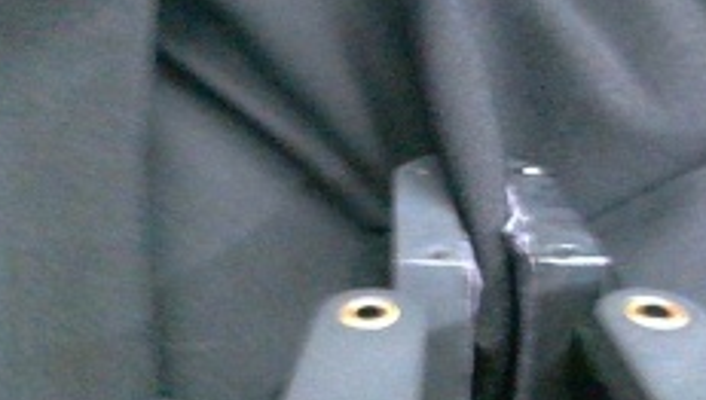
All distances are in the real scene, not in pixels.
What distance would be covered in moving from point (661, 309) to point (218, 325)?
7.0cm

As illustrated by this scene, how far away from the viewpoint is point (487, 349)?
0.293 feet

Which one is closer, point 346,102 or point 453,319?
point 453,319

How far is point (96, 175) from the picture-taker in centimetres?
11.2

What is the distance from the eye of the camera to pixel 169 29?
134 mm

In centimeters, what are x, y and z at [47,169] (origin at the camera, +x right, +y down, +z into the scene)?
(-4.9, -0.5, 11.1)

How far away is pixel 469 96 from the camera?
3.99 inches

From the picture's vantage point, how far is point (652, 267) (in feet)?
0.466

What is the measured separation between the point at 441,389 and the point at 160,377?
46mm

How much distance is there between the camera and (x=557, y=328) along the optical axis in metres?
0.082

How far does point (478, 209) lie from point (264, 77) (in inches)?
2.33

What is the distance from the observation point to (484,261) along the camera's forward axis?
0.090 m

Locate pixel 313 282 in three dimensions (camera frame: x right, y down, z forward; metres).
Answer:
(-0.007, 0.015, 0.121)

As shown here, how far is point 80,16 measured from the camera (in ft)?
0.407

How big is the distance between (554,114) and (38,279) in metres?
0.092

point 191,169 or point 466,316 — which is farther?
point 191,169

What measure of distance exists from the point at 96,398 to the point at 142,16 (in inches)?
2.69

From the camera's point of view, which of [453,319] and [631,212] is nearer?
[453,319]

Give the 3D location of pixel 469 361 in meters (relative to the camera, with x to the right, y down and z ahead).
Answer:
(0.015, 0.021, 0.084)

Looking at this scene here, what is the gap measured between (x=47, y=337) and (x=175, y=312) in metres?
0.020

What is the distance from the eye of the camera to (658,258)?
144 millimetres
